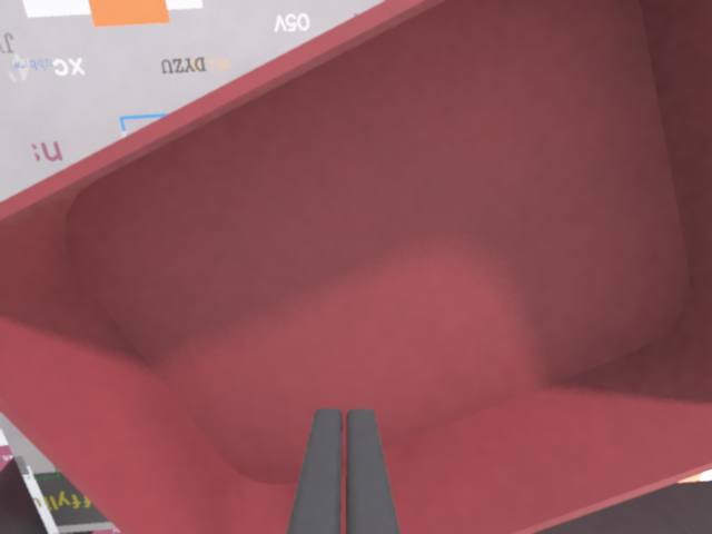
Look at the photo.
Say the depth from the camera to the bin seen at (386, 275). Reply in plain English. The bin seen at (386, 275) sits 25.4 centimeters from the camera.
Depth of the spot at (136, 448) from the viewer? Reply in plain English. The camera sees the spot at (136, 448) at a depth of 23.1 centimeters.
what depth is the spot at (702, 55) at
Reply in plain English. The spot at (702, 55) appears at a camera distance of 18.6 centimeters.
